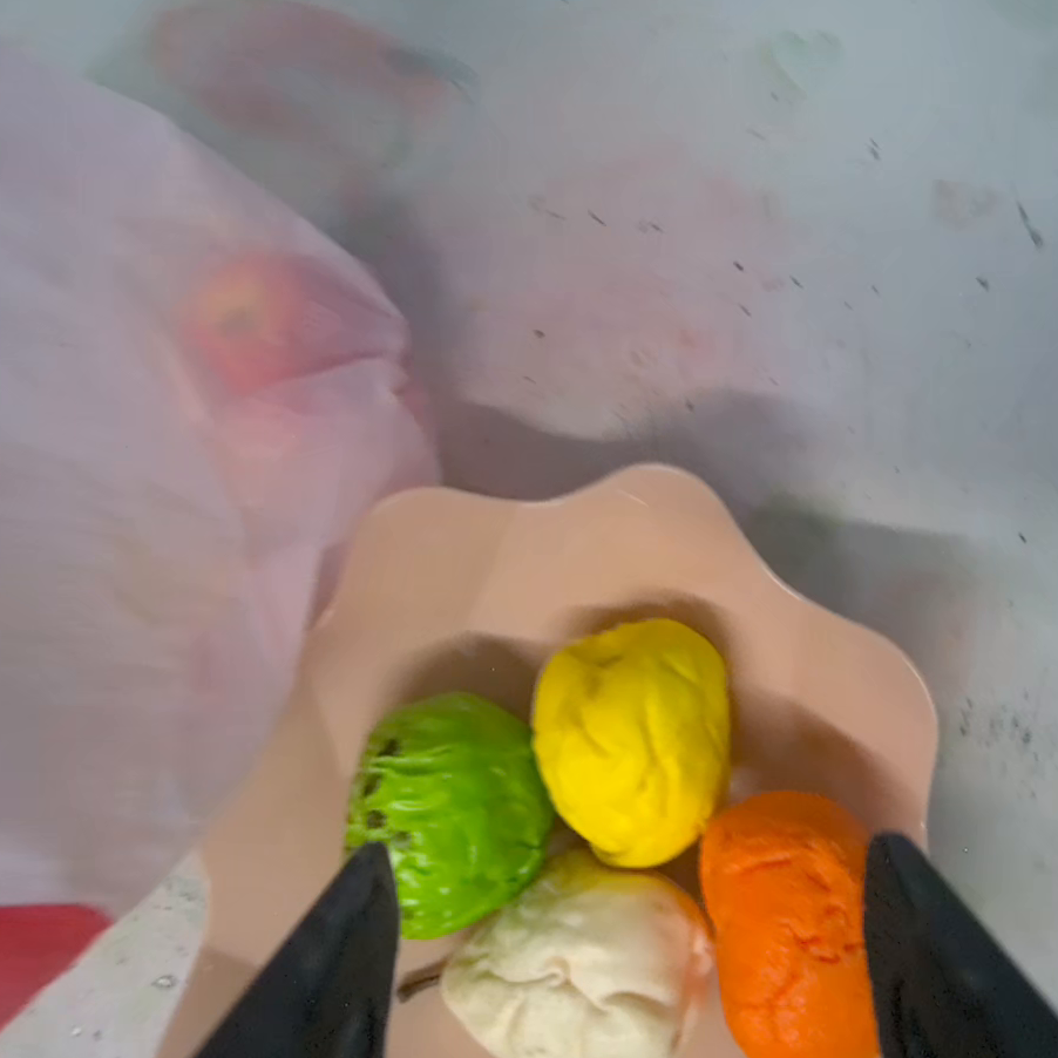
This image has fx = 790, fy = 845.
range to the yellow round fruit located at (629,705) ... 24.5 cm.
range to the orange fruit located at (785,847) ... 22.4 cm.
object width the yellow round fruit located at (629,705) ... 6.2 cm.
